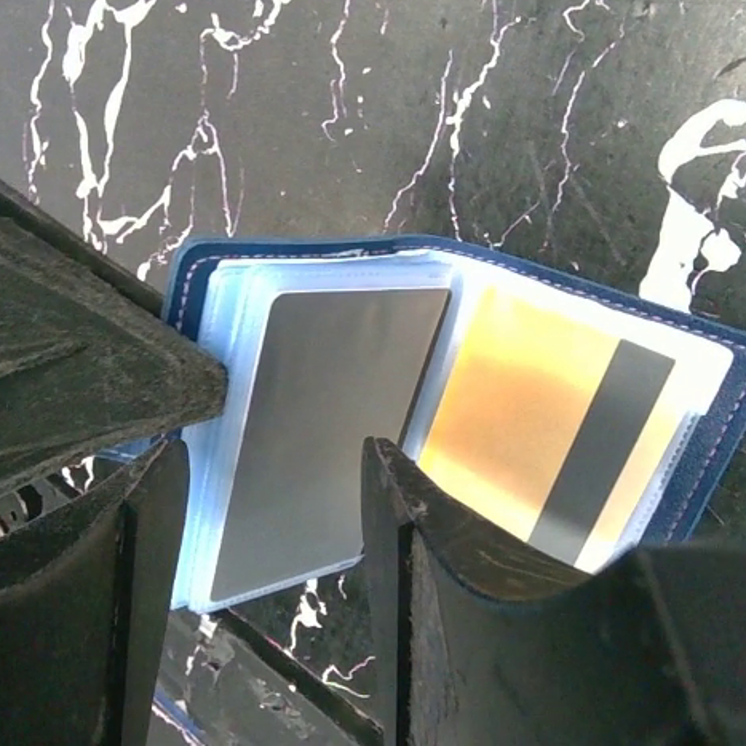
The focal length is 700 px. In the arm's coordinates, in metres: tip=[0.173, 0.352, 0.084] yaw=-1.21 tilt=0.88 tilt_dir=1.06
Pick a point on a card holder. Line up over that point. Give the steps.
Card holder: at (566, 395)
Where the gripper would land: (312, 433)
Gap right in the picture ≈ 0.043 m
Gap up in the picture ≈ 0.006 m
Picture right, in the arm's axes = (cos(yaw), sin(yaw)) = (cos(-1.21), sin(-1.21)) = (0.353, -0.936)
Picture up, in the arm's axes = (-sin(yaw), cos(yaw)) = (0.936, 0.353)
Move = gap right × picture right + gap up × picture up = 0.043 × (0.353, -0.936) + 0.006 × (0.936, 0.353) = (0.021, -0.038) m
New position = tip + move = (0.173, 0.352) + (0.021, -0.038) = (0.194, 0.314) m
Length of the move = √(0.021² + (-0.038)²) = 0.043 m
Lined up to begin with (within 0.02 m)? 0.043 ≥ 0.02, so no
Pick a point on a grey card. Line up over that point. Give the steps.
Grey card: at (349, 339)
Where the gripper would land: (312, 433)
Gap right in the picture ≈ 0.005 m
Gap up in the picture ≈ 0.023 m
Picture right, in the arm's axes = (cos(yaw), sin(yaw)) = (cos(-1.21), sin(-1.21)) = (0.353, -0.936)
Picture up, in the arm's axes = (-sin(yaw), cos(yaw)) = (0.936, 0.353)
Move = gap right × picture right + gap up × picture up = 0.005 × (0.353, -0.936) + 0.023 × (0.936, 0.353) = (0.023, 0.003) m
New position = tip + move = (0.173, 0.352) + (0.023, 0.003) = (0.196, 0.355) m
Length of the move = √(0.023² + 0.003²) = 0.023 m
Lined up to begin with (within 0.02 m)? 0.023 ≥ 0.02, so no
